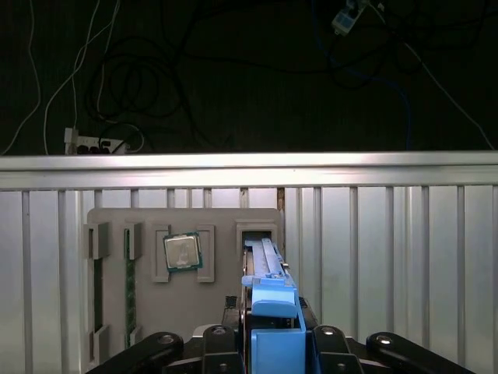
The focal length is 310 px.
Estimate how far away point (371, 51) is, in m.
1.178
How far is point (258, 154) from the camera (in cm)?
33.6
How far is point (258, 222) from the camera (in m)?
0.316
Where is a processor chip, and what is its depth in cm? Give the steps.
Pixel: (182, 248)
Edge pixels: (180, 234), (185, 269)
Apparent size = √((185 − 180)² + (269 − 234)²) = 35 px
Actual size ≈ 3.6 cm
Depth = focal length × actual size ÷ apparent size = 310 × 3.6 ÷ 35 = 31.9 cm
